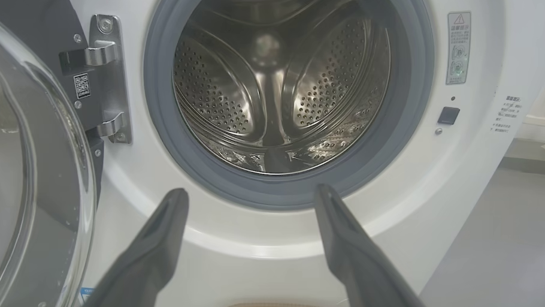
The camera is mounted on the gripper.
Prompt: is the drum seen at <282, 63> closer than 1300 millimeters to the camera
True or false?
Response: true

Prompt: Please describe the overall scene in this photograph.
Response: A white front-loading washing machine stands open, showing a shiny perforated metal interior surrounded by a grey rubber seal. Its transparent round door is swung to the left on a metal hinge. Two dark gripper fingers extend into view from the bottom edge.

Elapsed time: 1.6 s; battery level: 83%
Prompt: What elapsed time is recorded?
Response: 1.6 s

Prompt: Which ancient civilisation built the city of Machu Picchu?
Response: The Inca civilisation.

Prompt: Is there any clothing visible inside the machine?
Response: No, none is visible.

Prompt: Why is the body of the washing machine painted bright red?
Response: The body of the washing machine is white, not bright red.

